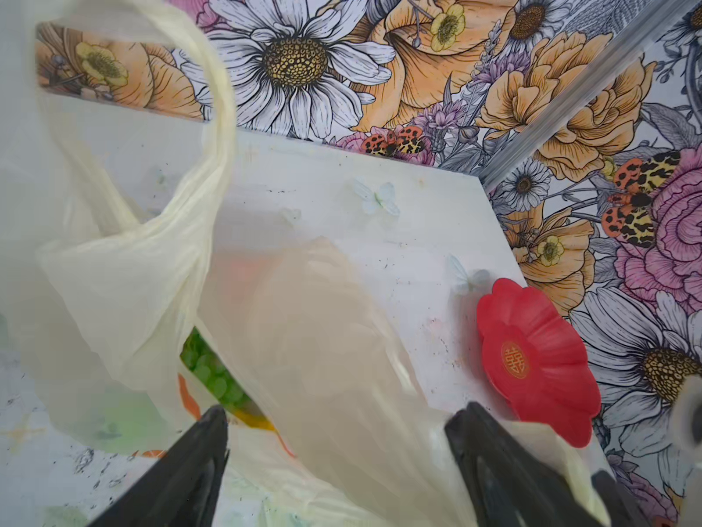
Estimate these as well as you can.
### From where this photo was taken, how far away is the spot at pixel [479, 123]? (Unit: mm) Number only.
662

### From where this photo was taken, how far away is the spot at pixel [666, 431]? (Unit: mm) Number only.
512

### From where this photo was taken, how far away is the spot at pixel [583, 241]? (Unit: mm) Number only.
622

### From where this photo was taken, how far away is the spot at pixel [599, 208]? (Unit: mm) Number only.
595

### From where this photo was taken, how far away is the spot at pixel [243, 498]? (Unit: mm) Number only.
313

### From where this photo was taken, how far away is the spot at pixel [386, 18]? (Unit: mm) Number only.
449

